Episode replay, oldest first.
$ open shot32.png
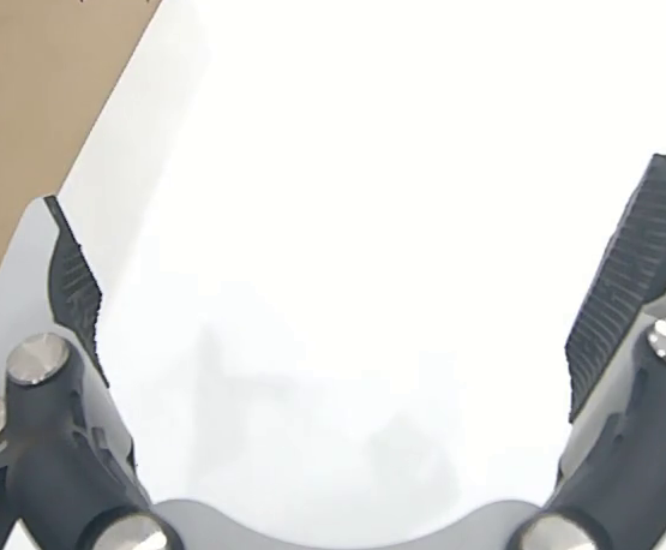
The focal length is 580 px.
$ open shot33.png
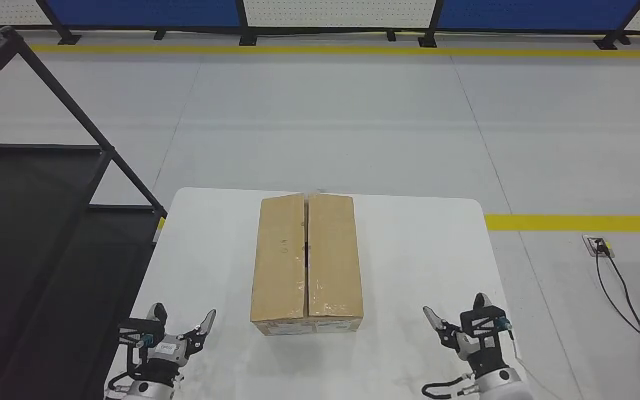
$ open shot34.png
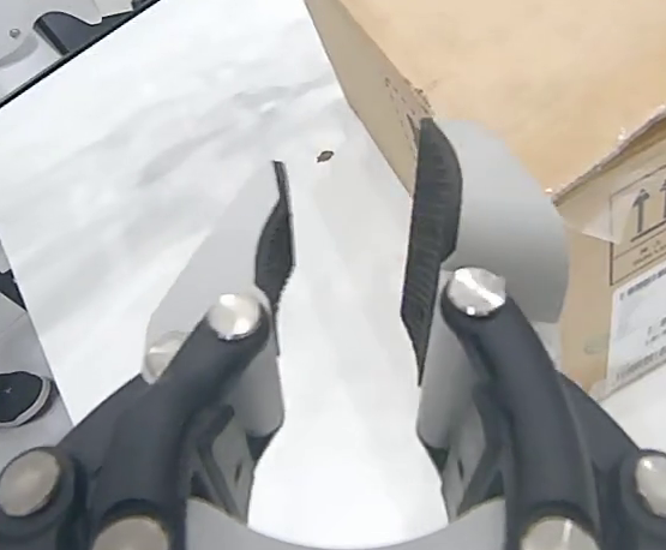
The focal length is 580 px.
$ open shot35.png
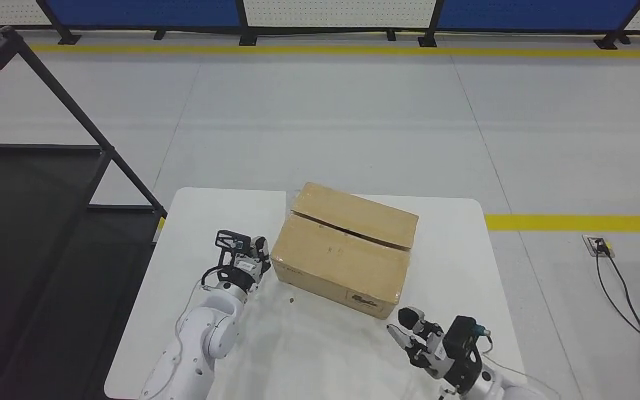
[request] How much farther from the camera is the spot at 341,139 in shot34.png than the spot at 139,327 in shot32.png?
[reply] 12.9 cm
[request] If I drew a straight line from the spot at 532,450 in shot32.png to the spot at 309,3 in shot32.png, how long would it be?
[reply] 30.3 cm
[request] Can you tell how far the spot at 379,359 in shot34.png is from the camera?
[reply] 33.6 cm
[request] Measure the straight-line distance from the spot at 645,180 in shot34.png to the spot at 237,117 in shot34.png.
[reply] 39.3 cm
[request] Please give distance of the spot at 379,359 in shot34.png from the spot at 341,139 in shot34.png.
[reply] 17.7 cm
